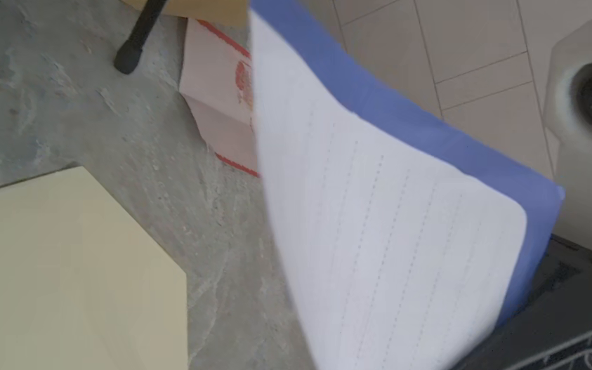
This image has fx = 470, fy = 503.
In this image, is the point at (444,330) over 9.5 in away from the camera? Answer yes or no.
No.
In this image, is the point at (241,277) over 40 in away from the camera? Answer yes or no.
No.
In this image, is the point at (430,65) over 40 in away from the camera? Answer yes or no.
No.
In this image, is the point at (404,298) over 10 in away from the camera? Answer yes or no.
No.
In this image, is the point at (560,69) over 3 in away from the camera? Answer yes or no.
Yes.
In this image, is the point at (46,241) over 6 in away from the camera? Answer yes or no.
Yes.
